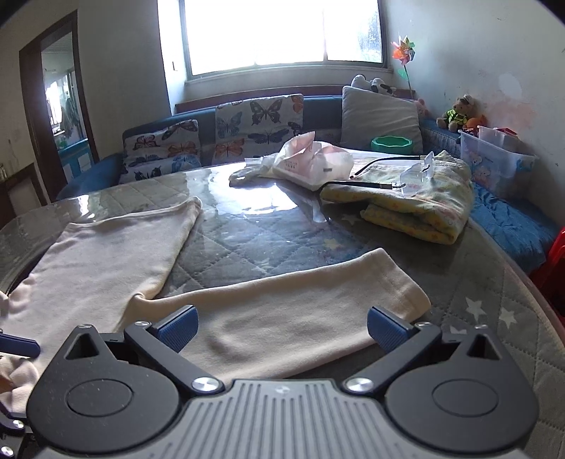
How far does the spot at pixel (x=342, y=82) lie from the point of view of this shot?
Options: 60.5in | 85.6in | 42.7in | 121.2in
85.6in
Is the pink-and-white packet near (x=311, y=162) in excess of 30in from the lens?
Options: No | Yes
No
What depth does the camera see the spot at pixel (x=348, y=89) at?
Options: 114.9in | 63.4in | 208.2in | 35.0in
63.4in
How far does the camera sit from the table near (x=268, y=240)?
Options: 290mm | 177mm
290mm
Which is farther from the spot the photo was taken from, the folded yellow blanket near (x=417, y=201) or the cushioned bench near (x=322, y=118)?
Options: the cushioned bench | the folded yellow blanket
the cushioned bench
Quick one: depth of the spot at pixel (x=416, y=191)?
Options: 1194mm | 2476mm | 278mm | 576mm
278mm
